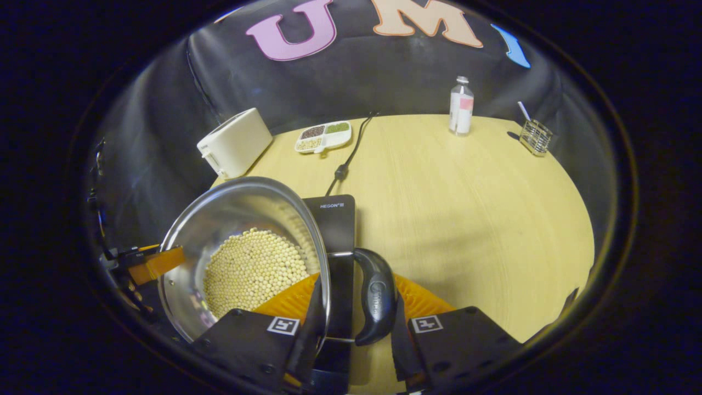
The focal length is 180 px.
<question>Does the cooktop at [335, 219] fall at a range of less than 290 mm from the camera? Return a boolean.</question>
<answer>true</answer>
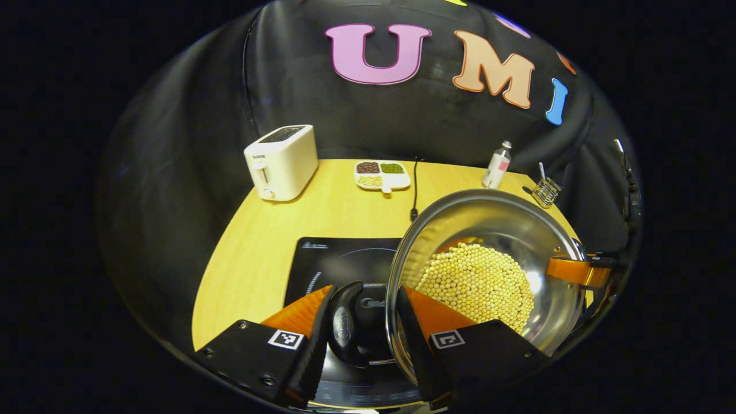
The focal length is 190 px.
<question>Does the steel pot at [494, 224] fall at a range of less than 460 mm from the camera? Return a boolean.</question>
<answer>true</answer>
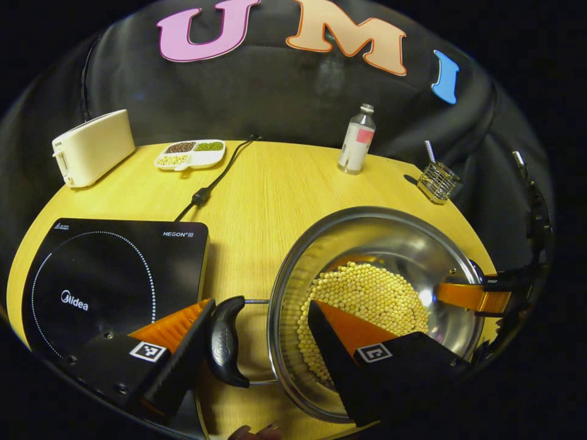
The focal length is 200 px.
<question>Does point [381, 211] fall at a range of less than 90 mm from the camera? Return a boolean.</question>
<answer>false</answer>
